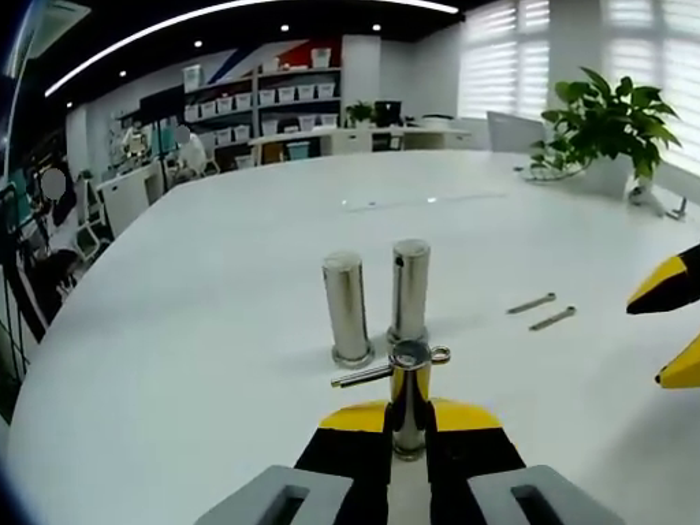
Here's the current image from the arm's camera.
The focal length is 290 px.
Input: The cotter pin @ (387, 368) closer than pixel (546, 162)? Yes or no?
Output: yes
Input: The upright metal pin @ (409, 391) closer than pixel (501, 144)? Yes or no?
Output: yes
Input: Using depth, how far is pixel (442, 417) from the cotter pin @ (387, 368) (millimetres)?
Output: Roughly 25 millimetres.
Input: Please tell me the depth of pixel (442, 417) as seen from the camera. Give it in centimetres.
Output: It's roughly 8 centimetres from the lens.
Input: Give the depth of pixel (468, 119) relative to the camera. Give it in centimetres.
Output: Roughly 304 centimetres.
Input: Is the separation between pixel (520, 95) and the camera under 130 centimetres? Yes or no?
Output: no
